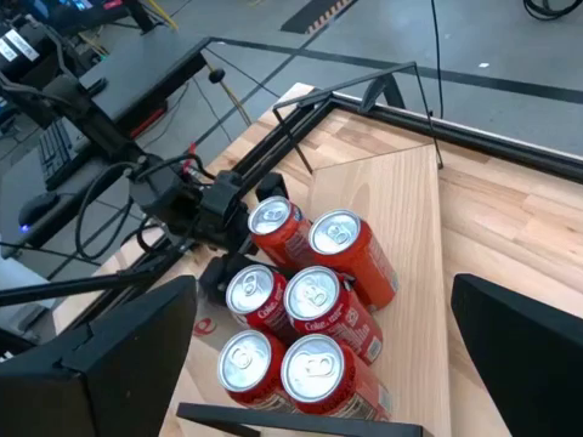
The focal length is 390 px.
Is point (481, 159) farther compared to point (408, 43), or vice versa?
point (408, 43)

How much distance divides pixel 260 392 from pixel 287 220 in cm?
16.7

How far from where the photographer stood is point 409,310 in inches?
17.18

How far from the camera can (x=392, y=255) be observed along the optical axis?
49.1 centimetres

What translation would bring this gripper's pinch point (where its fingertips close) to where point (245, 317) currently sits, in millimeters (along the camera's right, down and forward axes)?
(-55, 76, 271)

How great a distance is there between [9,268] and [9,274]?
34mm

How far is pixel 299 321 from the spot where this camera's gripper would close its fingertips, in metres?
0.25

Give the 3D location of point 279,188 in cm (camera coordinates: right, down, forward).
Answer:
(-1.5, -4.0, 52.9)

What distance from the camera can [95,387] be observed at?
6.1cm

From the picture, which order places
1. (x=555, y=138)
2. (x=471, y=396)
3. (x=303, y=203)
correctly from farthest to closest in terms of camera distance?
1. (x=555, y=138)
2. (x=303, y=203)
3. (x=471, y=396)

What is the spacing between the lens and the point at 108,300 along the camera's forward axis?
749 mm

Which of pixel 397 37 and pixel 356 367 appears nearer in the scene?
pixel 356 367

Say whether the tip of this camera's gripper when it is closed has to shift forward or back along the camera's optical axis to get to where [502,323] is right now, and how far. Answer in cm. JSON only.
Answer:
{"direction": "back", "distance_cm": 2.3}

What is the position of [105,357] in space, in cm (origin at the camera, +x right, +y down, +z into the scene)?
(-3.0, 2.3, 6.4)

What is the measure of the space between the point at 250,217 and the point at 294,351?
164 millimetres

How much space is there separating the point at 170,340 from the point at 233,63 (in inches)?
140.38

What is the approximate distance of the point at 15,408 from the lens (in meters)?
0.05

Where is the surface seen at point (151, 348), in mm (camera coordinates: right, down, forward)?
(-28, 26, 79)

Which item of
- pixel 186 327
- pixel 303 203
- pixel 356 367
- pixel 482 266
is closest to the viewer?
pixel 186 327

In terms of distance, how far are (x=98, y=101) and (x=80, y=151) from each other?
0.15 m

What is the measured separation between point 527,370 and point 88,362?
81 mm

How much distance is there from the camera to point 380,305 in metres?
0.44

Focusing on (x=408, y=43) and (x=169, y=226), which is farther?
(x=408, y=43)

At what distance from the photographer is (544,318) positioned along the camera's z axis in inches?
2.99

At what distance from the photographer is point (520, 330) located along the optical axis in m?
0.08

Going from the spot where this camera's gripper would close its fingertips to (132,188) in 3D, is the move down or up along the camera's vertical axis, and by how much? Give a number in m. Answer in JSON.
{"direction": "up", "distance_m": 0.056}

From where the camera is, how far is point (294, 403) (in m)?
0.31
